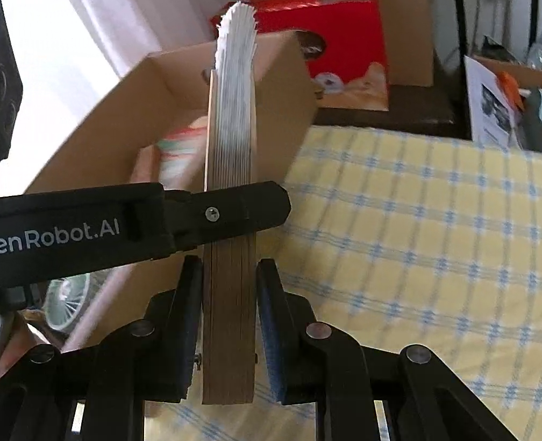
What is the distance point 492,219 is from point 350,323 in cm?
16.0

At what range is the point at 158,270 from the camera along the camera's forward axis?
21.0 cm

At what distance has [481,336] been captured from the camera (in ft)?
0.674

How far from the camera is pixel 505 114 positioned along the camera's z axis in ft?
1.666

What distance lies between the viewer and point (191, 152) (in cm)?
41.4

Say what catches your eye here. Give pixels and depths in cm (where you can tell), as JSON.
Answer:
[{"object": "small carton", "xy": [526, 102]}, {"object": "fan", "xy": [232, 147], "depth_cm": 13.8}, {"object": "yellow checked cloth", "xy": [452, 243], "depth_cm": 25.6}]

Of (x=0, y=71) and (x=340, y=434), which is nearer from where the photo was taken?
(x=340, y=434)

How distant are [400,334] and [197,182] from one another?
0.189m

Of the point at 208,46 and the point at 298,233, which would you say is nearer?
the point at 298,233

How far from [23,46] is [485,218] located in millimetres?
602

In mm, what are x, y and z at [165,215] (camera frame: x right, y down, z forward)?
(-29, -1, 89)

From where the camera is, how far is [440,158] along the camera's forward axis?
30.5 centimetres

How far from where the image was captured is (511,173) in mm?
268

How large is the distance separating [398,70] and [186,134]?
47.4 cm

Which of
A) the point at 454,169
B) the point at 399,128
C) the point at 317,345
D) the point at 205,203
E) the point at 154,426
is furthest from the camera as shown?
the point at 399,128

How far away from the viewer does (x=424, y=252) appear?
0.856ft

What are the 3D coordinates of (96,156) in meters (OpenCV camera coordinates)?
(-0.227, -0.079, 0.382)

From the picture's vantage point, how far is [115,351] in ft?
0.224
